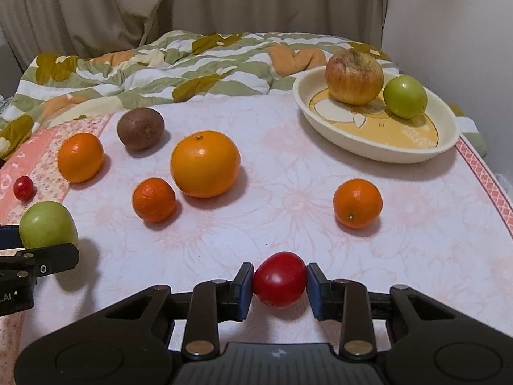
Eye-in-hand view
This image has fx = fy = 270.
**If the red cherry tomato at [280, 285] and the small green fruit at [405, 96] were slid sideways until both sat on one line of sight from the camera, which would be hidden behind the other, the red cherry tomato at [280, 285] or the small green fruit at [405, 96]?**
the small green fruit

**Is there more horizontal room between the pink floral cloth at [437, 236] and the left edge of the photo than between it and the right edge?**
yes

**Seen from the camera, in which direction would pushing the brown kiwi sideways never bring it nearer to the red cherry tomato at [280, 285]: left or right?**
left

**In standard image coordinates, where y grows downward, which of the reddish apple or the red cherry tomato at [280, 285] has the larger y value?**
the red cherry tomato

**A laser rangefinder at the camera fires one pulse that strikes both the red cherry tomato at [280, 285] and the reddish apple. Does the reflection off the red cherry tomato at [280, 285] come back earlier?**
yes

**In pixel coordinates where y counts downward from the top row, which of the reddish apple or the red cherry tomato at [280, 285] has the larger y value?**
the red cherry tomato

